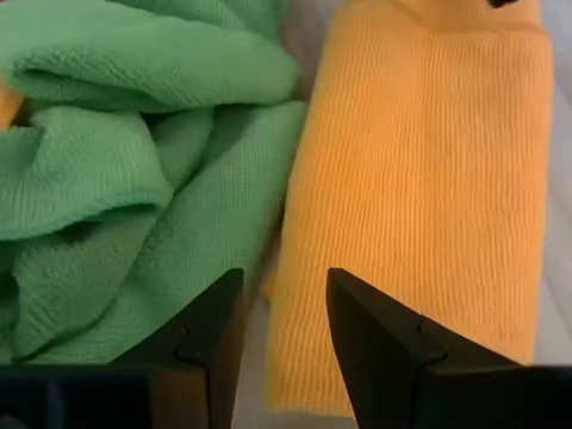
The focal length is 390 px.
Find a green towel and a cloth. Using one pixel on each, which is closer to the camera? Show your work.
Green towel: pixel (62, 224), depth ~ 10.6 cm
Cloth: pixel (417, 194), depth ~ 15.5 cm
Compare the depths: 10.6 < 15.5
Closer to the camera: green towel
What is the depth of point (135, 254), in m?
0.130
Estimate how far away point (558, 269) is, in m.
0.168
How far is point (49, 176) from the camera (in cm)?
11.1
